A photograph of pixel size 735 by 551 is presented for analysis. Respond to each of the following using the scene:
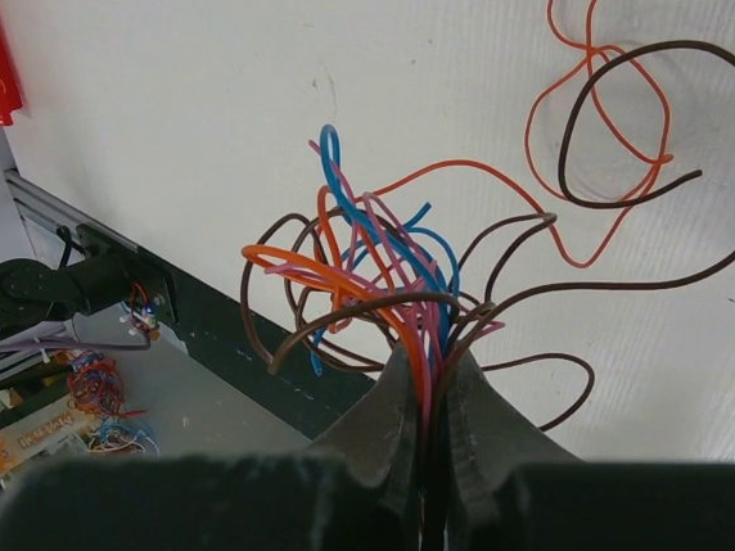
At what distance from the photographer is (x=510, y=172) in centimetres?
30.6

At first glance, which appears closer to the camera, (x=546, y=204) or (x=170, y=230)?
(x=546, y=204)

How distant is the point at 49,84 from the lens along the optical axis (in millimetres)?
657

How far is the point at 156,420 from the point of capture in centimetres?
92.0

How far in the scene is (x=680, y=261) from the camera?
0.259 m

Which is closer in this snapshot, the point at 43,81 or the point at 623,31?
the point at 623,31

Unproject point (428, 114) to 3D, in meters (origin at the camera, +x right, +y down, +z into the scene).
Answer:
(0.037, -0.095, 0.329)

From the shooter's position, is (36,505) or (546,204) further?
(546,204)

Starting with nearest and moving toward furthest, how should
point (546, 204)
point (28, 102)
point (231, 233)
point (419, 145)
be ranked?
point (546, 204) → point (419, 145) → point (231, 233) → point (28, 102)

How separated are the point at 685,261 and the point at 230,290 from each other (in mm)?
434

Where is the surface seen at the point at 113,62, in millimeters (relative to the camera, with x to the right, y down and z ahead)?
(-231, -197, 546)

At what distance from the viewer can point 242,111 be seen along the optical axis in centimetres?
44.7

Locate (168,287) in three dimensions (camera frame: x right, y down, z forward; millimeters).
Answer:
(-222, 13, 662)

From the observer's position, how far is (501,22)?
0.276 m

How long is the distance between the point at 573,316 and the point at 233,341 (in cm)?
40.7

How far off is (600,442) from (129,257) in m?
0.572

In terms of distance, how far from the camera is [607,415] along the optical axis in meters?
0.326

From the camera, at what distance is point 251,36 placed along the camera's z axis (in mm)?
406

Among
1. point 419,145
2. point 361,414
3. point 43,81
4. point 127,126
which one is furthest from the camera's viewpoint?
point 43,81

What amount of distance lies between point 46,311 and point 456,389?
668mm

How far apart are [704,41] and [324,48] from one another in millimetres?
228

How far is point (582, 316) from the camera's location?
310 mm

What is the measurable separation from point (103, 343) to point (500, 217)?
755mm
